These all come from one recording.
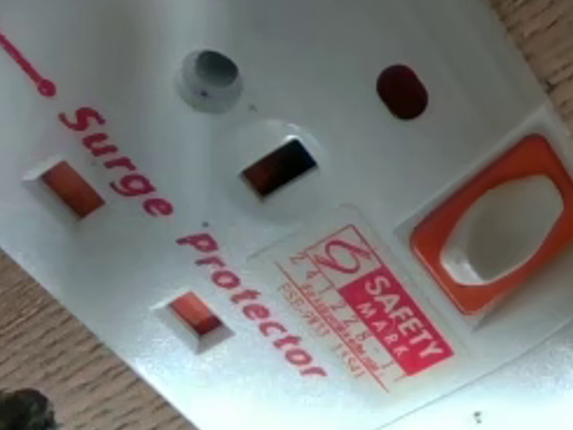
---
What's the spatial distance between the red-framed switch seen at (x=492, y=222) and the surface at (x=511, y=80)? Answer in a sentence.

I get 1.8 centimeters.

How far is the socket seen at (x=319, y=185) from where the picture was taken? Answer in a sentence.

The depth is 9.0 centimeters.

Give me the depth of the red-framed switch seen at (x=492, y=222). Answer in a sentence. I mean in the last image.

Its depth is about 9.2 centimeters.

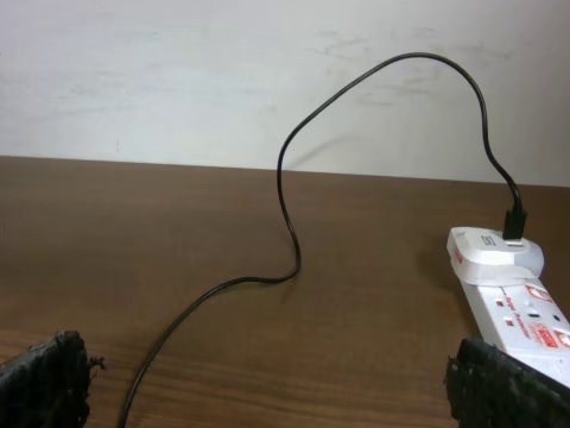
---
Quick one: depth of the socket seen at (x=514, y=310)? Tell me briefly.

31.9 centimeters from the camera.

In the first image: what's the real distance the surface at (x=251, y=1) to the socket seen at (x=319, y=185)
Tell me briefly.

2.3 centimeters

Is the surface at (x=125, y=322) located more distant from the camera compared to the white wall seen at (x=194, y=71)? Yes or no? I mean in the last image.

no

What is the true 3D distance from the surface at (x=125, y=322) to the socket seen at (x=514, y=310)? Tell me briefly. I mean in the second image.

Close to 32.9 centimeters.

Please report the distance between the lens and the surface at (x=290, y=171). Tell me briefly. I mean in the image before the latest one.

9.0 centimeters from the camera.

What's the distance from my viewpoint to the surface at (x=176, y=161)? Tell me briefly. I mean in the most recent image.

Approximately 65.6 centimeters.

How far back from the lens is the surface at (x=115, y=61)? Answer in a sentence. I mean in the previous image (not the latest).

The depth is 8.5 centimeters.

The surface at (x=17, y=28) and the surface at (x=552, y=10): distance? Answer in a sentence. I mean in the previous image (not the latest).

It's about 6.8 centimeters.

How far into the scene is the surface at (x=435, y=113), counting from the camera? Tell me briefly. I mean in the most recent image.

Roughly 58.4 centimeters from the viewpoint.

